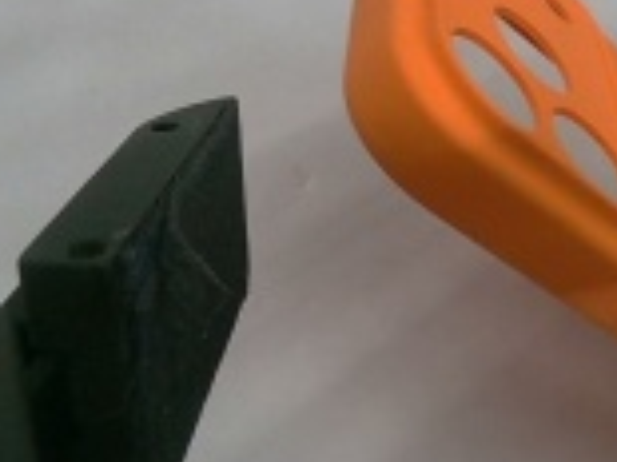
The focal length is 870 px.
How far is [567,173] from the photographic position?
0.352 feet

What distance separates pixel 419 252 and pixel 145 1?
8.7 centimetres

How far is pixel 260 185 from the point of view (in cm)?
19.7

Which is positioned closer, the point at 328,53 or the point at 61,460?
the point at 61,460

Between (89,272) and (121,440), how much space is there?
0.61 inches

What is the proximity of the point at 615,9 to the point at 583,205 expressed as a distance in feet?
0.556

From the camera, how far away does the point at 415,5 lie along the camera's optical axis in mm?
108

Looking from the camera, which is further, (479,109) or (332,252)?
(332,252)

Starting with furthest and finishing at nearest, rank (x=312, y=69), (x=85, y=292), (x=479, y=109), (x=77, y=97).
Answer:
(x=312, y=69) → (x=77, y=97) → (x=479, y=109) → (x=85, y=292)

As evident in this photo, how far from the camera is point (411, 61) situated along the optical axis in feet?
0.333

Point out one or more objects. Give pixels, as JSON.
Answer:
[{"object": "case", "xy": [575, 165]}]

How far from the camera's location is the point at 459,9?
115 mm

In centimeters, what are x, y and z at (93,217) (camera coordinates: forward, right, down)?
(7.9, -1.8, -0.1)

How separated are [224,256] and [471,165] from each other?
0.031 metres

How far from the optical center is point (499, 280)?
0.209 metres

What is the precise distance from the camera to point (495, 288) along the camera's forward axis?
208 millimetres

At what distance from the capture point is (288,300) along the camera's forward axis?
0.191m

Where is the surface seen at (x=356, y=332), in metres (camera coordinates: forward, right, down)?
(0.193, 0.011, 0.022)
